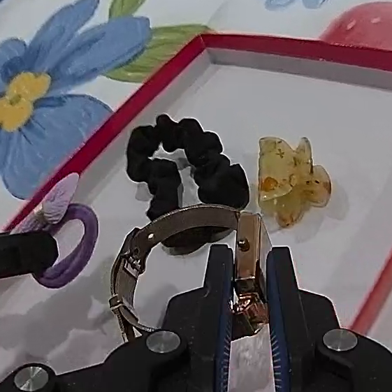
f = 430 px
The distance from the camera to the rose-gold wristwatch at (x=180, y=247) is 23 centimeters.
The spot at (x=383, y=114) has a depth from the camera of 22 centimeters.
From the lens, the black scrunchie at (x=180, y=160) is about 26 centimeters away.
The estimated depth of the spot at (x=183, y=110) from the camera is 30 centimeters.
